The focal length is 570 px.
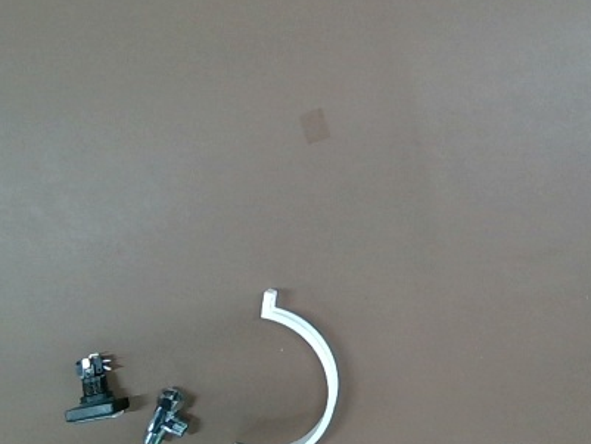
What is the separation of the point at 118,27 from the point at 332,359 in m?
0.39

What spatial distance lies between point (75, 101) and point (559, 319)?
53.1 cm

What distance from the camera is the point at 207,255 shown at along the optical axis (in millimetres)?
595

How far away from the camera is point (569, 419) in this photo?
0.54m

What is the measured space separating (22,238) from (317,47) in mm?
361

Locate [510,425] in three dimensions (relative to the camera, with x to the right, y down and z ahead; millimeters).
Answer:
(217, 206, 546)

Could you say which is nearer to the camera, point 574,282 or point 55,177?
point 574,282

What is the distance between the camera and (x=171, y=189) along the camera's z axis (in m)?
0.60

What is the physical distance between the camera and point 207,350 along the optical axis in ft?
1.97

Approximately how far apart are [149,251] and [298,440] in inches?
9.69

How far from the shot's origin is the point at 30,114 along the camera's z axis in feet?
2.03

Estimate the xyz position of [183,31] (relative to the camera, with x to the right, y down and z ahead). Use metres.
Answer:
(-0.108, -0.186, 0.587)

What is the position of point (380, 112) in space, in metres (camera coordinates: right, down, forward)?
(0.084, -0.106, 0.556)

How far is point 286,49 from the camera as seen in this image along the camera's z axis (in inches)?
22.39

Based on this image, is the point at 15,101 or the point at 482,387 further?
the point at 15,101

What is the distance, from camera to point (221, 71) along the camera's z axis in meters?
0.58

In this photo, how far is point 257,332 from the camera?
1.936 feet

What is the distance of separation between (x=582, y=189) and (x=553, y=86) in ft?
0.34

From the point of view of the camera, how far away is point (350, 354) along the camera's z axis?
1.883 ft

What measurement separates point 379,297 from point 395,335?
42 mm
